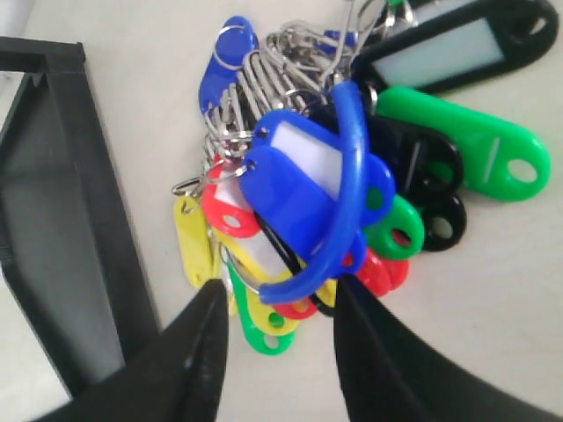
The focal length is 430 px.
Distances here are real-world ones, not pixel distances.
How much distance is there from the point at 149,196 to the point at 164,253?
33 millimetres

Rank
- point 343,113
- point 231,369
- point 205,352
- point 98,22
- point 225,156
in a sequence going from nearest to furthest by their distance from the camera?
point 205,352 < point 343,113 < point 225,156 < point 231,369 < point 98,22

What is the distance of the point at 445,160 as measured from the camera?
0.110 metres

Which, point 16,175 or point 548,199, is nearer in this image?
point 548,199

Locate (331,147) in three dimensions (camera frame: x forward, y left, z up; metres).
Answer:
(0.118, -0.014, 0.013)

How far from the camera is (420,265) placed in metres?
0.130

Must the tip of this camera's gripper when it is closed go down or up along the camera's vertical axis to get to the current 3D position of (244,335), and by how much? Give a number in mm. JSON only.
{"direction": "down", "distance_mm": 28}

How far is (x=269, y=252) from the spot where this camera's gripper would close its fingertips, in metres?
0.027

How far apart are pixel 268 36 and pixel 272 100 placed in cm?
2.4

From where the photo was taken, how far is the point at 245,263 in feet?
0.505

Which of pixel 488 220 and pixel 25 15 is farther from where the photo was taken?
pixel 25 15

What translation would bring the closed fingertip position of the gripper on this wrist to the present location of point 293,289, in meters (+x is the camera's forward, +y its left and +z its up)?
(0.009, -0.004, 0.003)

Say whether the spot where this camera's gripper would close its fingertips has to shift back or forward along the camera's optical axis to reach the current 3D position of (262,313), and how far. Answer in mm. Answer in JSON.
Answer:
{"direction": "forward", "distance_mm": 51}

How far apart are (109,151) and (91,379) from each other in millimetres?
157

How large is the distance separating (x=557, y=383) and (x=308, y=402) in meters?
0.091

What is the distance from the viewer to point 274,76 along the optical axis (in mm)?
141

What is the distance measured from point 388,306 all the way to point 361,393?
57 mm

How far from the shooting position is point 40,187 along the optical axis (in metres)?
0.338

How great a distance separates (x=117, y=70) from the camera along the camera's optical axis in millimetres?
258

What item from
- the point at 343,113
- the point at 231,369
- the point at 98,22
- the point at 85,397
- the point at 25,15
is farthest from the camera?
the point at 25,15

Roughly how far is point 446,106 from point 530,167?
24mm

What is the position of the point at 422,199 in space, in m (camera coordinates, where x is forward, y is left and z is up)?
(0.117, -0.038, -0.001)

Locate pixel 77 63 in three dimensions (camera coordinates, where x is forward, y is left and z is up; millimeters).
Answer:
(280, 129, 83)

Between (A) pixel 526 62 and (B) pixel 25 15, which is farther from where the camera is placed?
(B) pixel 25 15

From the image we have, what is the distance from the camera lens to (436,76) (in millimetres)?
112

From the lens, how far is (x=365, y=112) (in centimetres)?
11.8

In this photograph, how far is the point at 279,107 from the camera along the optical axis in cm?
13.3
